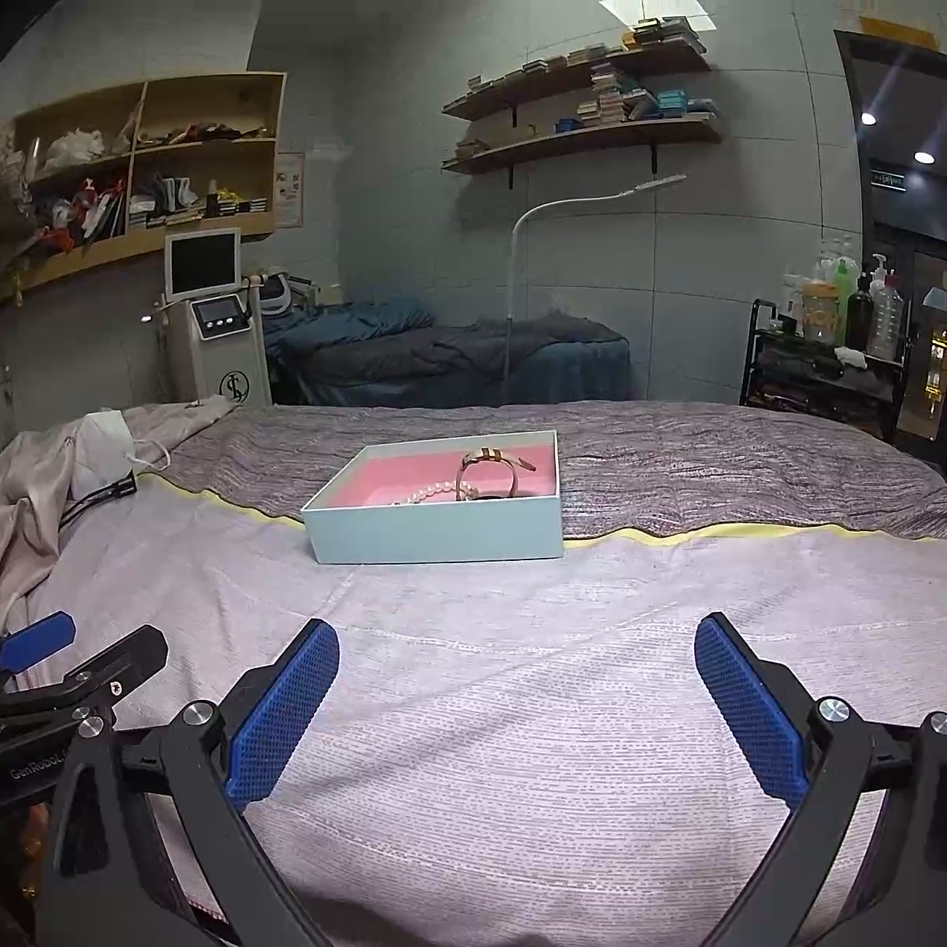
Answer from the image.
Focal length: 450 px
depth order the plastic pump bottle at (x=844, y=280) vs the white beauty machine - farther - The white beauty machine
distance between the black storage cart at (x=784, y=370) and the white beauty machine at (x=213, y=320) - 182 cm
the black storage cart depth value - 77 cm
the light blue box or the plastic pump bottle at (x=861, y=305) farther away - The plastic pump bottle
